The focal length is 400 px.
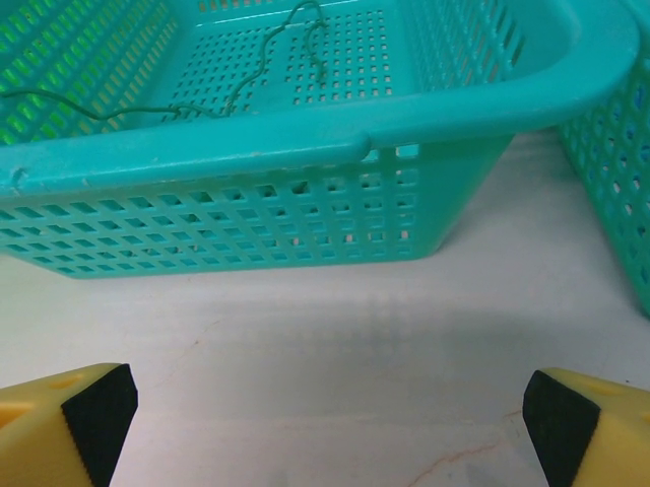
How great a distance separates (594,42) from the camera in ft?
0.283

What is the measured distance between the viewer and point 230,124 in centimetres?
9.0

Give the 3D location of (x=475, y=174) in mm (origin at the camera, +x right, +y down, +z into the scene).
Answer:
(44, -20, 115)

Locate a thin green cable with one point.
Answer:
(263, 62)

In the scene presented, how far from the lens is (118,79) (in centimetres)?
27.5

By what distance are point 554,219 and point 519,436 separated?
10.0 cm

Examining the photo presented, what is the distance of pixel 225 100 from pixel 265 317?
0.179 m

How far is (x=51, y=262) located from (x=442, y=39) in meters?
0.218

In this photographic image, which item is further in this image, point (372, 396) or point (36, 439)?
point (372, 396)

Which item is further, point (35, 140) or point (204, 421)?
point (35, 140)

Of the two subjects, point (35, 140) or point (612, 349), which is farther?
point (35, 140)

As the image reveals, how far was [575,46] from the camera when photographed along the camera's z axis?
0.087 metres

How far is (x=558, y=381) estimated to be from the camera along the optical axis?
8.2 cm

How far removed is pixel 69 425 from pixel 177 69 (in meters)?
0.314

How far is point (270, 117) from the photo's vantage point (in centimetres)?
8.9

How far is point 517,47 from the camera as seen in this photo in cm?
12.1

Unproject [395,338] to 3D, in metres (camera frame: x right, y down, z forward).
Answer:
(0.029, 0.039, 0.162)

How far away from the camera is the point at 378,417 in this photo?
0.145m
